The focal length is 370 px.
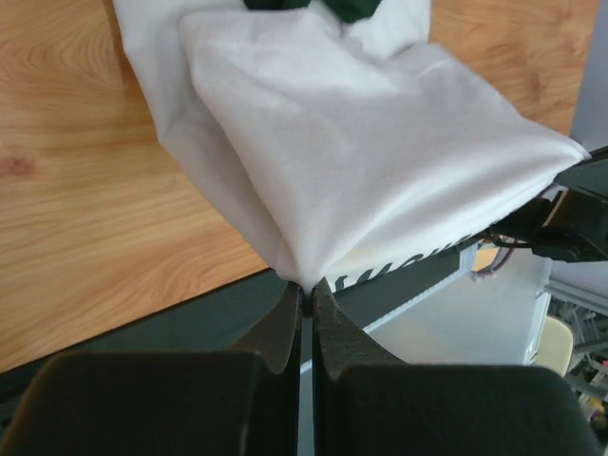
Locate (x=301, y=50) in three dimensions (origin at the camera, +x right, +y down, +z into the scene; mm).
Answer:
(-5, -108, 222)

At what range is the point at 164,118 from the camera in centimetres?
20.2

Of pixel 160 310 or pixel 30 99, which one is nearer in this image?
pixel 30 99

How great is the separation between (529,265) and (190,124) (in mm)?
698

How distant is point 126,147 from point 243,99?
86 millimetres

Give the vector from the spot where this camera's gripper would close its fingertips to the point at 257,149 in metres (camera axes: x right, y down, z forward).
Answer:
(-0.022, -0.056, 0.014)

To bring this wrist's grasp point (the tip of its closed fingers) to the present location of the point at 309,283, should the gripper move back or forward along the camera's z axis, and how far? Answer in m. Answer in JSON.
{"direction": "back", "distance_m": 0.021}

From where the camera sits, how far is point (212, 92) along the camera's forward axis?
0.603ft

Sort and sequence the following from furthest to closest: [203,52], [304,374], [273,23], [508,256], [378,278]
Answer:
[508,256]
[378,278]
[273,23]
[203,52]
[304,374]

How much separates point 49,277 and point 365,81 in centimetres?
23.5

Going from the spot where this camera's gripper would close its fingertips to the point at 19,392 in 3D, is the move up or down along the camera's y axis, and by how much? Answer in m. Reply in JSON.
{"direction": "down", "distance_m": 0.078}

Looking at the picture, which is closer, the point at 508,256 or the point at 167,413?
the point at 167,413

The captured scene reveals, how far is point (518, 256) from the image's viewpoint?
25.27 inches

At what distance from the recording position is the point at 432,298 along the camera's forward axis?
1.641ft

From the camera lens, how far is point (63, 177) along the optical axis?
0.206m

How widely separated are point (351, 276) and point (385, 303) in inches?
11.12

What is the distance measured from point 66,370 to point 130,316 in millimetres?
250

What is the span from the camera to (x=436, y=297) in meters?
0.506

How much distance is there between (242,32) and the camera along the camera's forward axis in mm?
207

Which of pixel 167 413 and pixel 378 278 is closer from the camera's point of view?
pixel 167 413

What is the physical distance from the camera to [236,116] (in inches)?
6.95

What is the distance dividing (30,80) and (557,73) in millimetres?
633

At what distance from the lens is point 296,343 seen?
0.079 meters

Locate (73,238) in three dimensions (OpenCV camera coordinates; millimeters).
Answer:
(-141, 5, 219)

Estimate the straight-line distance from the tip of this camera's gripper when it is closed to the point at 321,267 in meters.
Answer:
0.013

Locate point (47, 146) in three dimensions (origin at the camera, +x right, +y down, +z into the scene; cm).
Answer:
(-14.2, -4.5, 19.8)

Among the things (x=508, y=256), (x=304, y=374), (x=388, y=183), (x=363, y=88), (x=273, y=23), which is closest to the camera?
(x=304, y=374)
